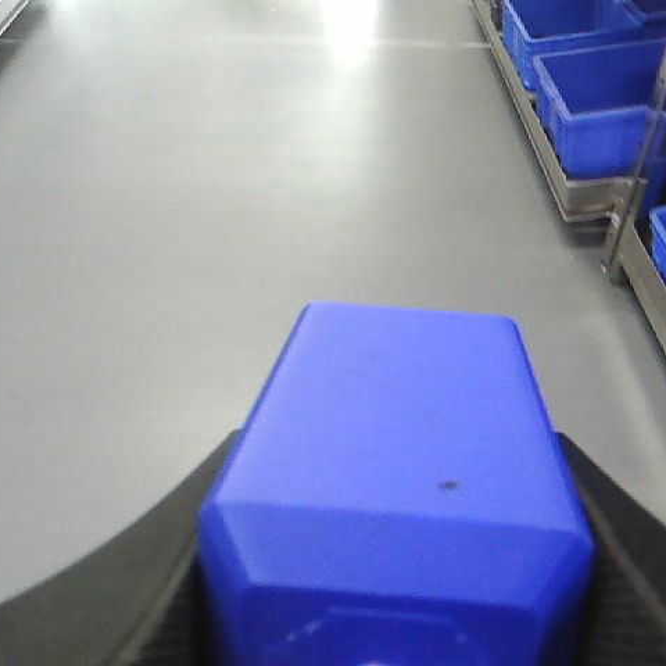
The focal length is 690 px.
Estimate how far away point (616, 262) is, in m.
1.688
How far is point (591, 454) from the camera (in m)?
1.333
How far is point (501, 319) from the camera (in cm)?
13.7
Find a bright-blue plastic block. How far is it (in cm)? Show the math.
Location: (393, 519)
Edges: (217, 484), (570, 484)
Size in the image = 570 − 217 = 353 px
Real size ≈ 4.6 cm
Depth = focal length × real size / size in the image = 690 × 4.6 / 353 = 9.0 cm
